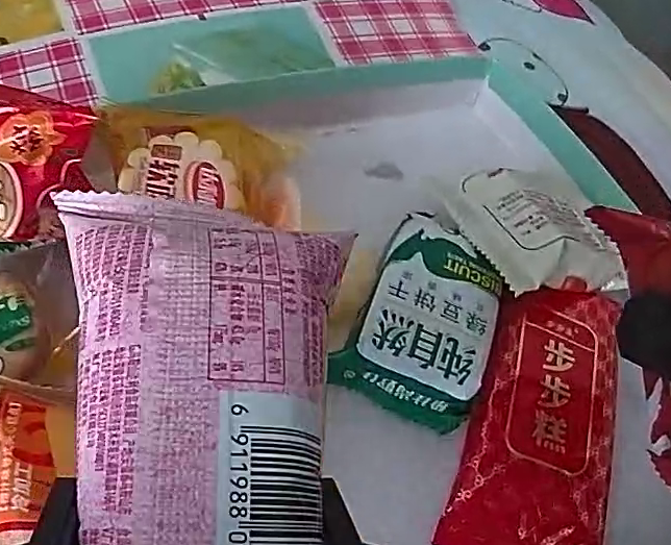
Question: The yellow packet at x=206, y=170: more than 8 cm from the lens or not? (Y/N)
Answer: Y

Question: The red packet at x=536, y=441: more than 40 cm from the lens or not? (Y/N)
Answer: N

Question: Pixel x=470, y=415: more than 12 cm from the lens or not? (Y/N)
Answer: Y

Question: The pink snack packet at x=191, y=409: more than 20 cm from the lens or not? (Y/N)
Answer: N

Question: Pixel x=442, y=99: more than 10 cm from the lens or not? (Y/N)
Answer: Y

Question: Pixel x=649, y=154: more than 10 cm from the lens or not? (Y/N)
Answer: Y

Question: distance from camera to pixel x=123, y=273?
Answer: 10.6 cm

